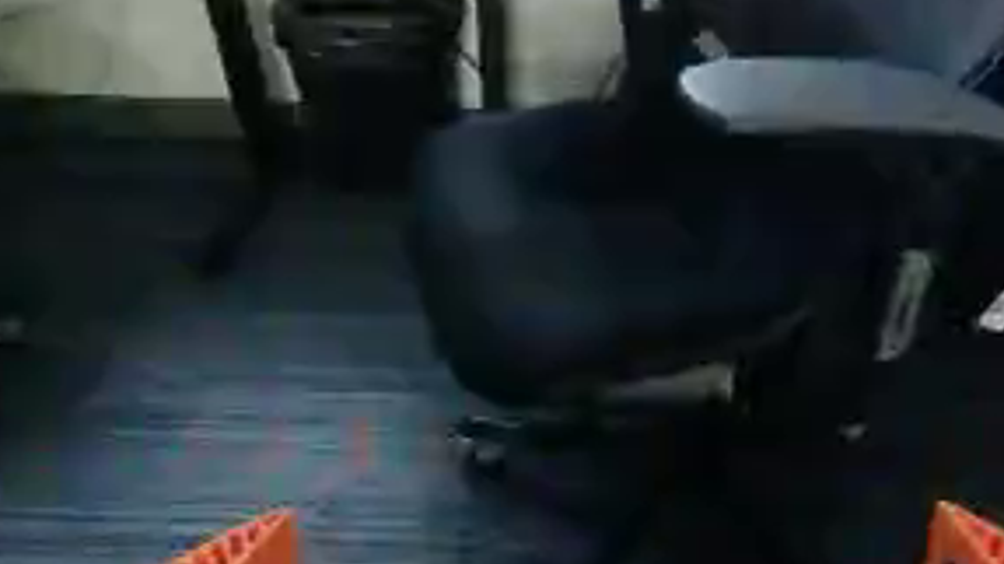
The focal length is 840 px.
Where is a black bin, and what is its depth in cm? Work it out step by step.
Location: (372, 43)
Edge pixels: (295, 82), (456, 82)
Size in the image = 456 − 295 = 161 px
Physical size ≈ 32.1 cm
Distance = focal length × physical size / size in the image = 840 × 32.1 / 161 = 167.5 cm
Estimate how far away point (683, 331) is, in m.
0.727
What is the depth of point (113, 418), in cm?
131.9
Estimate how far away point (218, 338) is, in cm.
147.0
